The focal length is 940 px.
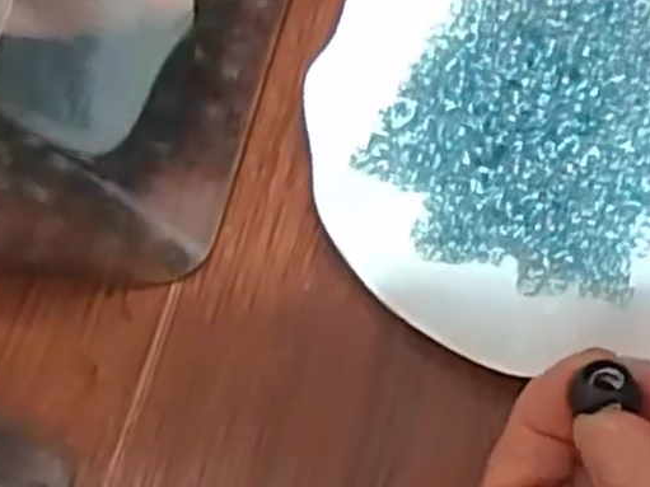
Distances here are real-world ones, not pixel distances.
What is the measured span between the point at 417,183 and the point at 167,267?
0.091 meters

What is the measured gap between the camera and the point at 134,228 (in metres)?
0.341

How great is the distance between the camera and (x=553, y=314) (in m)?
0.273

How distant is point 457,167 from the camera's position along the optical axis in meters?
0.296

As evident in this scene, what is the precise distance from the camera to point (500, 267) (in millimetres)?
286

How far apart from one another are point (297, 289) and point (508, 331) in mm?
80

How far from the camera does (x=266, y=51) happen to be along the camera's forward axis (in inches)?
14.08

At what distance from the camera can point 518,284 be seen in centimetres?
28.3

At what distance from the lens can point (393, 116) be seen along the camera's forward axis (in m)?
0.310

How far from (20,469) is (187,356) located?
5.7 centimetres

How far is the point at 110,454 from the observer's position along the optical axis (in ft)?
1.056

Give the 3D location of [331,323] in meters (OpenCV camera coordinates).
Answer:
(0.003, 0.026, 0.314)

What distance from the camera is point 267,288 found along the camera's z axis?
1.070 feet

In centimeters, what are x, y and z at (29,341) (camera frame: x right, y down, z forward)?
(-9.1, 3.1, 34.1)

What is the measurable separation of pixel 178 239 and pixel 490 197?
0.360 ft

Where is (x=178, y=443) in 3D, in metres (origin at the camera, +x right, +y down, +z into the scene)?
(-0.043, 0.062, 0.318)

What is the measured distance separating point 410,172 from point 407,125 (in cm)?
1.6
